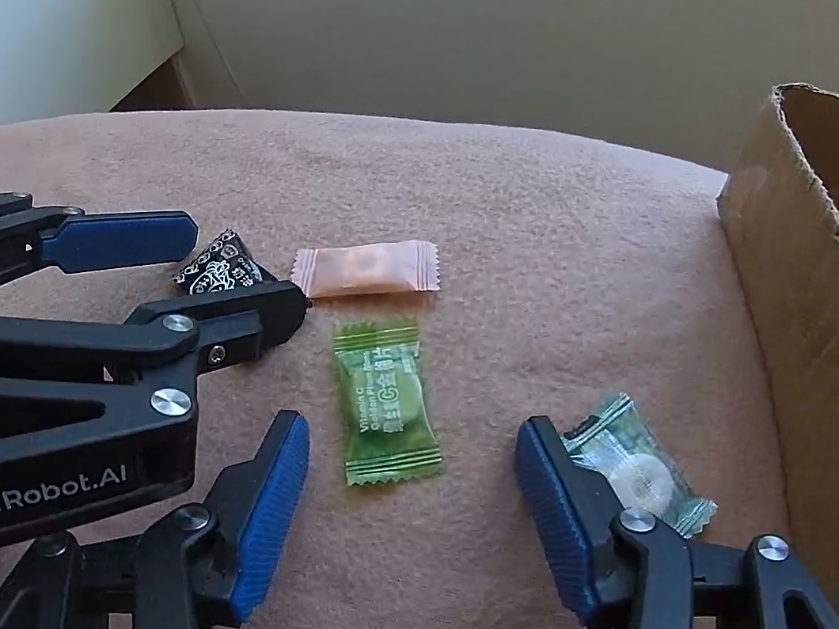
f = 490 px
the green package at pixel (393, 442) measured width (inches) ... 1
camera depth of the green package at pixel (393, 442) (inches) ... 5
